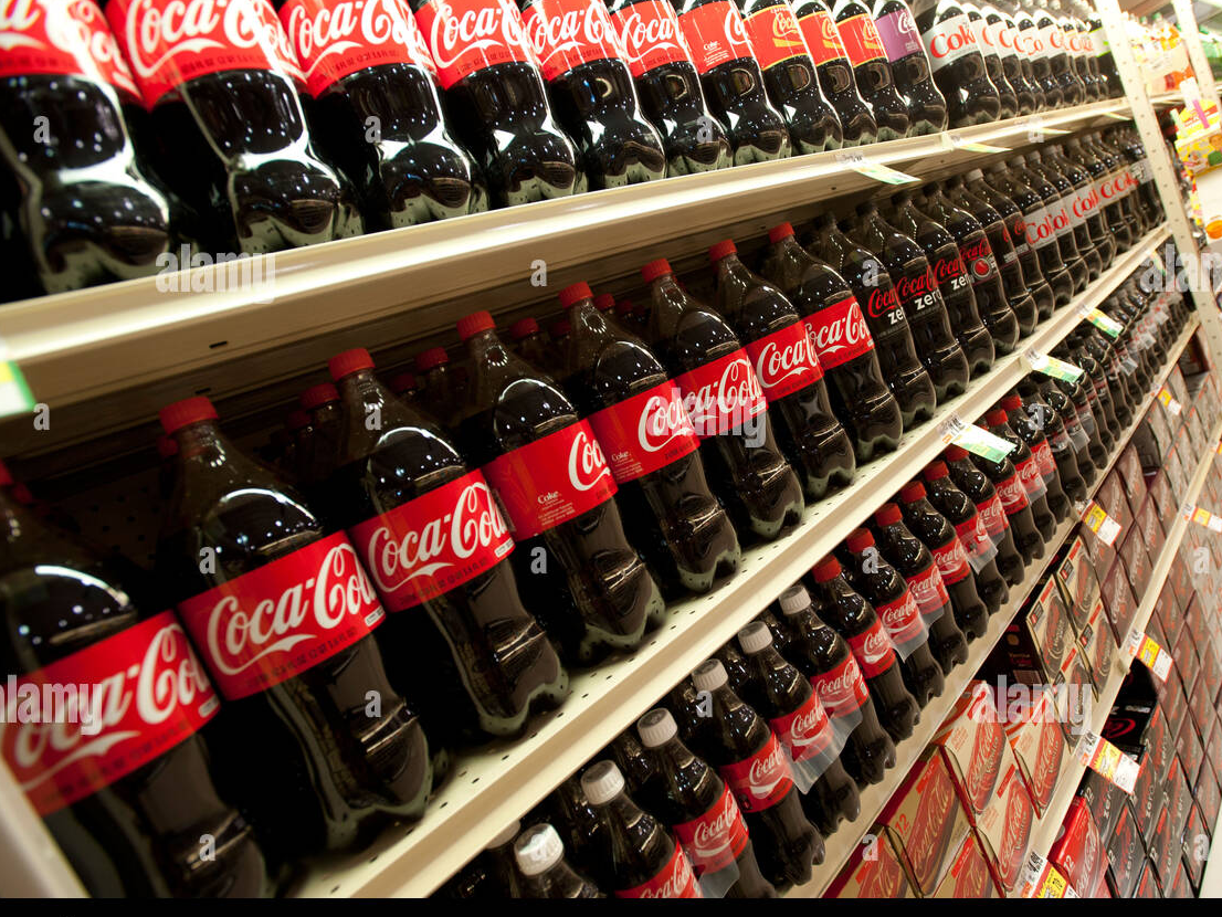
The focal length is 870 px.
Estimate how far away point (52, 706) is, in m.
0.44
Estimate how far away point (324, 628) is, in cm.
53.7
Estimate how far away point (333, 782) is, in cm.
54.8
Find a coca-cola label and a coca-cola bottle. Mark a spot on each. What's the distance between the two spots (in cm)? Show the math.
Coca-cola label: at (283, 617), depth ≈ 52.4 cm
Coca-cola bottle: at (287, 665), depth ≈ 52.8 cm
Offset in the image plane ≈ 3.0 cm
Depth offset = 52.8 − 52.4 = 0.4 cm
Straight-line distance = √(offset in the image plane² + depth offset²) = √(3.0² + 0.4²) = 3.0 cm
